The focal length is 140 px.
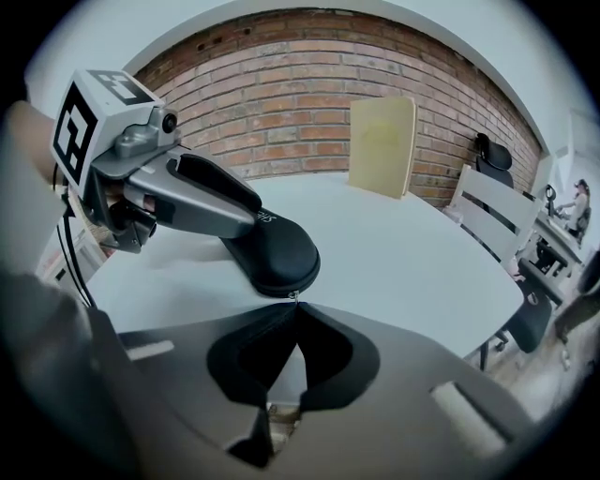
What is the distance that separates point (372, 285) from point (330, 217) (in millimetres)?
144

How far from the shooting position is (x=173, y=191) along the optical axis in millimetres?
71

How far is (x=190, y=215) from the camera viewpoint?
83 mm

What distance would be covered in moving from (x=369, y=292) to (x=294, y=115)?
58.0cm

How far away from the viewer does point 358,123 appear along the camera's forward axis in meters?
0.278

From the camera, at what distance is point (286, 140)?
0.475m

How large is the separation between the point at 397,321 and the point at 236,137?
670mm

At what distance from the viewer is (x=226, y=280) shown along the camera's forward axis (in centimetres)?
15.0

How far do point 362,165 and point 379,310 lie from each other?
34.2cm

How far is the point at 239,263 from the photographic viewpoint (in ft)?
0.553

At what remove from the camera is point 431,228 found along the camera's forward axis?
0.631 feet

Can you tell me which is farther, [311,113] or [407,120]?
[311,113]

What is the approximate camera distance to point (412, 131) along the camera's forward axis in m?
0.198

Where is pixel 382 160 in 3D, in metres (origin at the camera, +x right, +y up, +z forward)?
(0.190, 0.173, 0.280)

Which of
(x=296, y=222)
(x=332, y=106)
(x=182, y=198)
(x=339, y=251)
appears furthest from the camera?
(x=332, y=106)

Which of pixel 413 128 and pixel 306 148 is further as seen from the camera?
pixel 306 148

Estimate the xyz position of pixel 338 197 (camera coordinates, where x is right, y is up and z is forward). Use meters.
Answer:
(0.091, 0.090, 0.322)

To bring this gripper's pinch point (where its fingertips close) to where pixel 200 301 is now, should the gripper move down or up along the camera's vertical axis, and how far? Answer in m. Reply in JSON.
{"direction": "down", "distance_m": 0.020}

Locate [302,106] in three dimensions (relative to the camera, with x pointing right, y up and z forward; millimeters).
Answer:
(8, 461, 404)

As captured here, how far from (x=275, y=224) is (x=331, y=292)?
0.284 ft

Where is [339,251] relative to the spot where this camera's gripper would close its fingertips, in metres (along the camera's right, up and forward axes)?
(0.058, 0.032, 0.071)

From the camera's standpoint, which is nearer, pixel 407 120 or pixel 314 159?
pixel 407 120

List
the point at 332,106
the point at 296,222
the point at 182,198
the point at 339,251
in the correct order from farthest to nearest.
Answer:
the point at 332,106 > the point at 296,222 > the point at 339,251 > the point at 182,198

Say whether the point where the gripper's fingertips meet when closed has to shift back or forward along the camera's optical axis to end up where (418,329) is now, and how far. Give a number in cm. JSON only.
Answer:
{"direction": "back", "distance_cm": 2.0}

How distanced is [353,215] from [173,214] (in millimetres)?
251

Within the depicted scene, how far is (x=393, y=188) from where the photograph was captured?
287mm

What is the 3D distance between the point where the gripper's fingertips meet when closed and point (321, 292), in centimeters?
3.8
